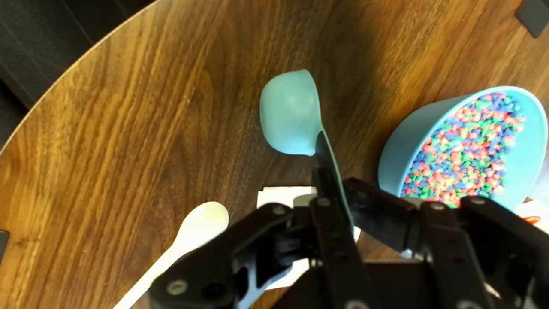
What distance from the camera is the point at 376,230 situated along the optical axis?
0.367 ft

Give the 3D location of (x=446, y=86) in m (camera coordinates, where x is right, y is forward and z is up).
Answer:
(0.171, 0.316, 0.070)

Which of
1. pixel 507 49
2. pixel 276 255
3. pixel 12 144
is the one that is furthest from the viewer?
pixel 507 49

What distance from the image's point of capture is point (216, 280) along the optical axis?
87 mm

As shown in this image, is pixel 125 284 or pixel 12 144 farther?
pixel 125 284

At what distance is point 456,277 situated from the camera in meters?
0.078

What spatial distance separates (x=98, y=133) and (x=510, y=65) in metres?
0.400

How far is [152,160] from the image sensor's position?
0.799 feet

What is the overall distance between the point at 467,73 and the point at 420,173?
0.118m

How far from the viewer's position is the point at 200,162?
10.14 inches

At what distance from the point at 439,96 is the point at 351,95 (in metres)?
0.104

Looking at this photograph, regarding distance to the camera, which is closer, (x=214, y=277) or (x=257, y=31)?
(x=214, y=277)

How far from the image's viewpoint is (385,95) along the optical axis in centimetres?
29.5

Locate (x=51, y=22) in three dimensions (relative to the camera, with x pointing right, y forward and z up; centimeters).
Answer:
(-72.6, 101.4, 42.9)

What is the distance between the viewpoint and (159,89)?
226 millimetres

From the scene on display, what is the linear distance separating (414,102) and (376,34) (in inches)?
3.31

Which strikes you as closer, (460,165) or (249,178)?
(249,178)

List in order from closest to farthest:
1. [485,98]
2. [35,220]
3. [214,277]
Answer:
[214,277] < [35,220] < [485,98]

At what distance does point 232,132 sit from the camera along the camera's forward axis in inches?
10.12

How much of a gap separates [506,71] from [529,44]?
0.115 ft

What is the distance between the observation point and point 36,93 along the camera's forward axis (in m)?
1.076

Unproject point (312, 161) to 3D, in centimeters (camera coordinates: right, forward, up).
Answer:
(3.4, 29.5, -0.5)

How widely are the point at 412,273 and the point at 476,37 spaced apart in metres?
0.306
